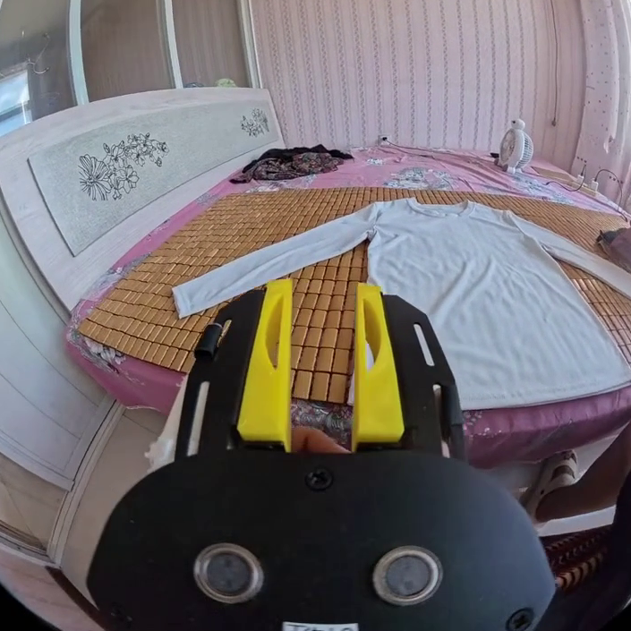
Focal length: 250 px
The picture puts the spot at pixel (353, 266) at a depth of 56.0 centimeters.
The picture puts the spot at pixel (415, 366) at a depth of 8.1 centimeters.
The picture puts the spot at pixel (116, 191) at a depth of 74.7 centimeters.
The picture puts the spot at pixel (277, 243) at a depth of 67.6 centimeters.
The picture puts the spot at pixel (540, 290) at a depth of 41.0 centimeters.
